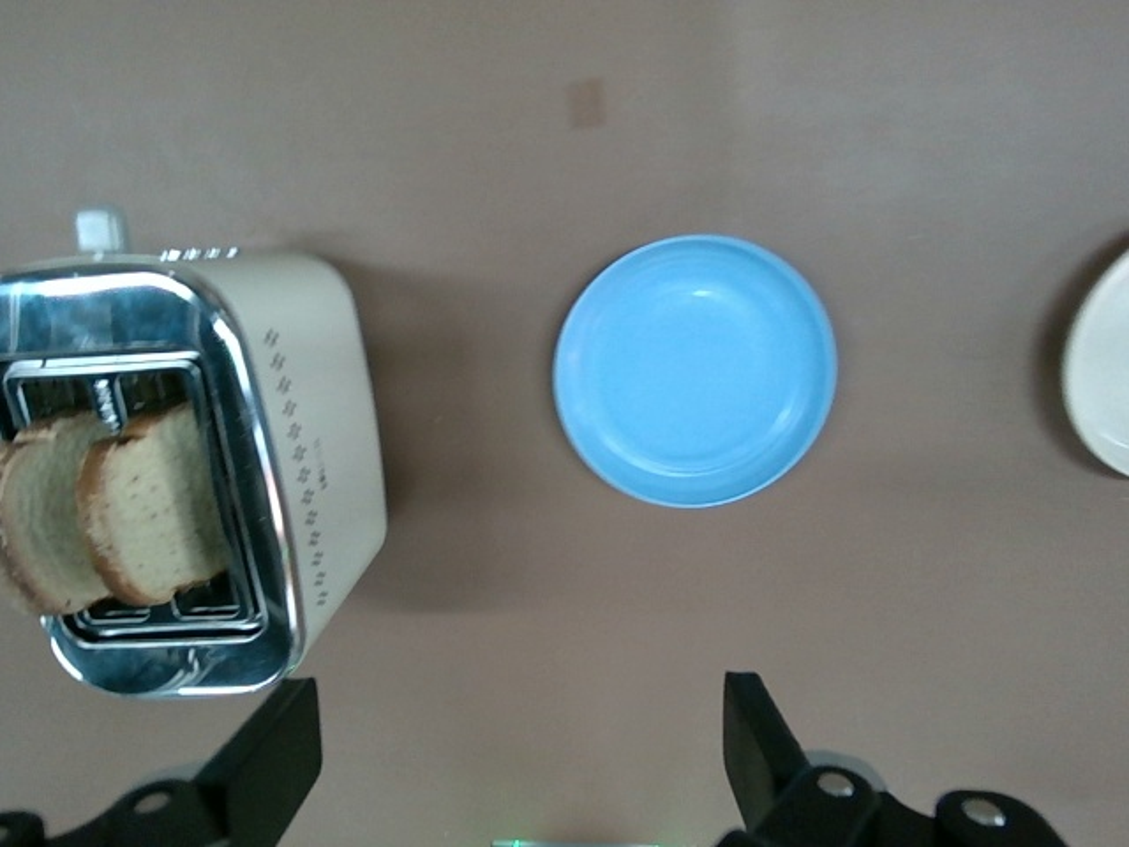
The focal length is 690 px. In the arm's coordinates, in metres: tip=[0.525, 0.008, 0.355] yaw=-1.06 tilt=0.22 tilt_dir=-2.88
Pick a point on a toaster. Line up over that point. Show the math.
Toaster: at (244, 336)
Going straight down, the gripper lands at: (582, 370)
Offset right in the picture ≈ -0.165 m
Offset up in the picture ≈ 0.055 m
Picture right, in the arm's axes = (cos(yaw), sin(yaw)) = (cos(-1.06), sin(-1.06)) = (0.489, -0.872)
Picture up, in the arm's axes = (-sin(yaw), cos(yaw)) = (0.872, 0.489)
Move = offset right × picture right + offset up × picture up = -0.165 × (0.489, -0.872) + 0.055 × (0.872, 0.489) = (-0.033, 0.171) m
Goal = tip + move = (0.525, 0.008) + (-0.033, 0.171) = (0.492, 0.179) m
Length of the move = √((-0.033)² + 0.171²) = 0.174 m
Lined up to begin with (within 0.02 m)? 0.174 ≥ 0.02, so no
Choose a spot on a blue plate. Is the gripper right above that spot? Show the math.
Blue plate: at (695, 362)
Going straight down, the gripper lands at: (582, 370)
Offset right in the picture ≈ 0.083 m
Offset up in the picture ≈ 0.004 m
Picture right, in the arm's axes = (cos(yaw), sin(yaw)) = (cos(-1.06), sin(-1.06)) = (0.489, -0.872)
Picture up, in the arm's axes = (-sin(yaw), cos(yaw)) = (0.872, 0.489)
Move = offset right × picture right + offset up × picture up = 0.083 × (0.489, -0.872) + 0.004 × (0.872, 0.489) = (0.044, -0.070) m
Goal = tip + move = (0.525, 0.008) + (0.044, -0.070) = (0.569, -0.062) m
Length of the move = √(0.044² + (-0.070)²) = 0.083 m
Lined up (within 0.02 m)? 0.083 ≥ 0.02, so no
